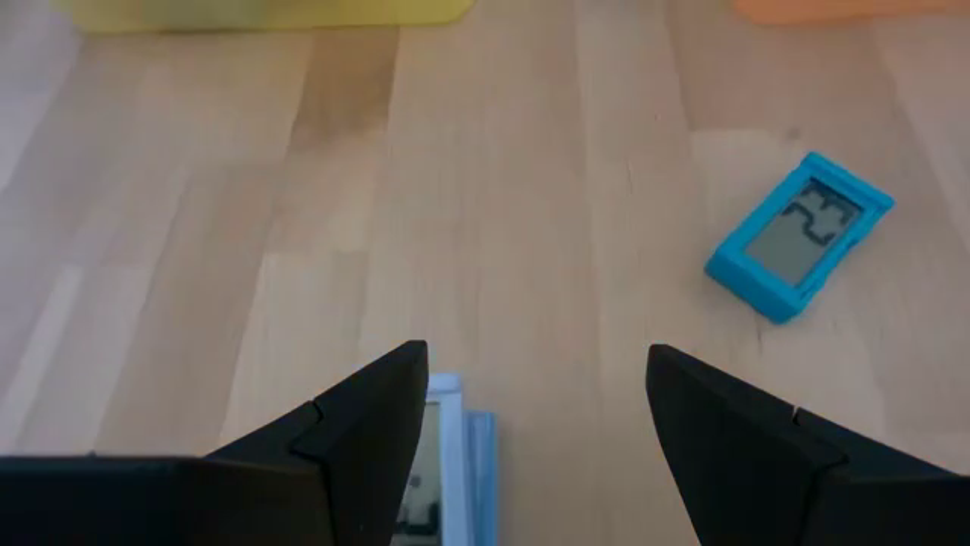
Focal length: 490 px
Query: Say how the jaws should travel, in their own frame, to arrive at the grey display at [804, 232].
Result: The move is 106 mm right, 10 mm up and 79 mm forward.
